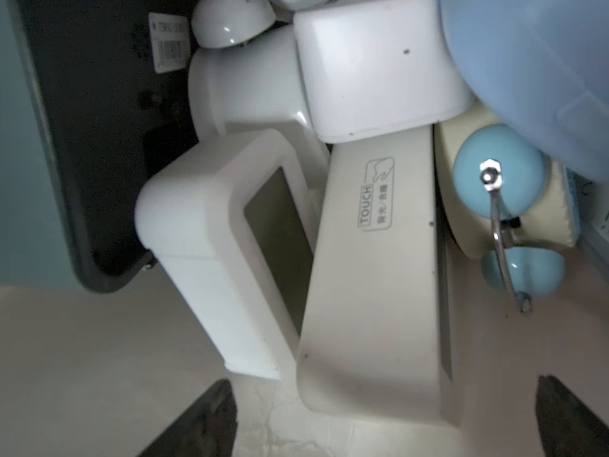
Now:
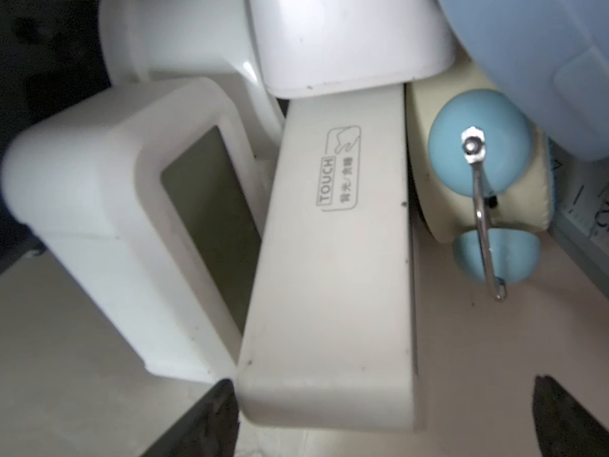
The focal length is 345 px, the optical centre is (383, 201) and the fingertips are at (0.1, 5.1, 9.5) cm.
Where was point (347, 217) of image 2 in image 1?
[383, 236]
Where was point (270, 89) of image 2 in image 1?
[320, 136]
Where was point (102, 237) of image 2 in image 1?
[204, 258]
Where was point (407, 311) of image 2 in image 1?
[435, 316]
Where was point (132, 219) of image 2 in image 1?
[226, 244]
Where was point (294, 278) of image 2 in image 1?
[340, 287]
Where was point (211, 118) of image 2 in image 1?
[277, 161]
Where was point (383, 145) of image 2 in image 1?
[414, 173]
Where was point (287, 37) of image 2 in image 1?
[331, 96]
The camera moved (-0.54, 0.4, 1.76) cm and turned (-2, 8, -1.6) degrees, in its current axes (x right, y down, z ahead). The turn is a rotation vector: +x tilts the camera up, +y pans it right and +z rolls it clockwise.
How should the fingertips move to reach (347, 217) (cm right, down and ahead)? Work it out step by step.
In image 1: (383, 236)
Lens distortion: small, but non-square pixels can throw off triangulation
Depth by eye: about 10.4 cm
Right of the camera = (x - centre x) * depth / focal length = (347 - 383) * 10.4 / 345 = -1.1 cm
Down from the camera = (y - centre y) * depth / focal length = (217 - 201) * 10.4 / 345 = 0.5 cm
From the fingertips = (right, down, depth) - fingertips = (-1.1, 0.5, 10.4) - (0.1, 5.1, 9.5) = (-1.2, -4.6, 0.9) cm
Between the fingers? no
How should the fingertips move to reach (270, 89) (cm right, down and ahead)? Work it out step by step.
In image 1: (320, 136)
Lens distortion: small
Without the rotation = (320, 136) rotated by (2, -8, 1.6) degrees = (270, 118)
Disparity in y = 118 - 89 = 29 px
Pixels from centre = 118 - 201 = -83 px
Depth = (focal length * move down - pixels from centre * move ahead) / disparity = (345 * 0.4 - (-83) * 1.76) / 29 = (138 - (-146.08)) / 29 = 284.08 / 29 = 9.8 cm
Right of the camera: about -3.2 cm
Down from the camera: about -3.0 cm
From the fingertips = (right, down, depth) - fingertips = (-3.2, -3.0, 9.8) - (0.1, 5.1, 9.5) = (-3.3, -8.1, 0.3) cm
Between the fingers? no
